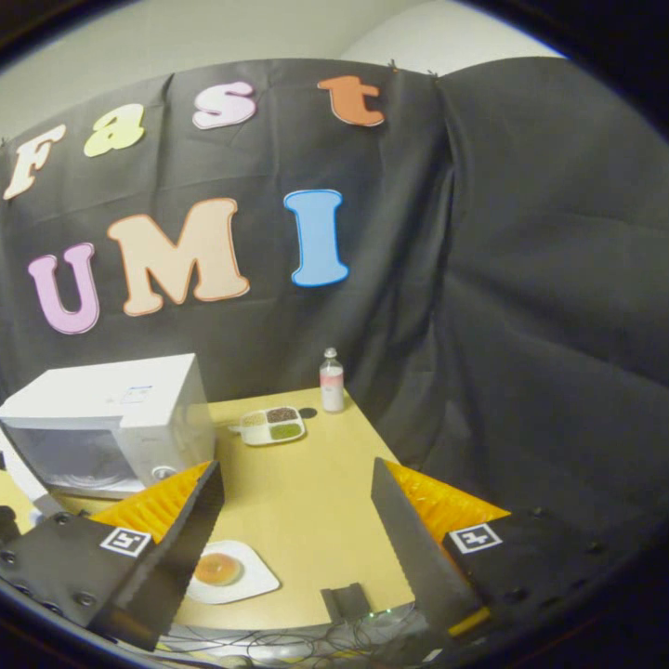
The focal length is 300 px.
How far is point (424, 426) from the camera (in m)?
0.949
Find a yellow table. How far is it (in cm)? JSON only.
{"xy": [306, 520], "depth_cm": 42.4}
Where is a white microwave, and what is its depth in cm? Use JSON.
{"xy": [111, 409], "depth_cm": 40.3}
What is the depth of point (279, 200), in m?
0.732
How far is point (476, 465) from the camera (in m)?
0.720
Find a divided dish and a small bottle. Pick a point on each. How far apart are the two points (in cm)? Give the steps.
Divided dish: pixel (273, 426), depth: about 72.8 cm
Small bottle: pixel (332, 381), depth: about 74.4 cm
Difference in the image plane: about 19.8 cm
Depth difference = 74.4 - 72.8 = 1.6 cm
Straight-line distance = sqrt(difference in the image plane^2 + depth difference^2) = sqrt(19.8^2 + 1.6^2) = 19.9 cm
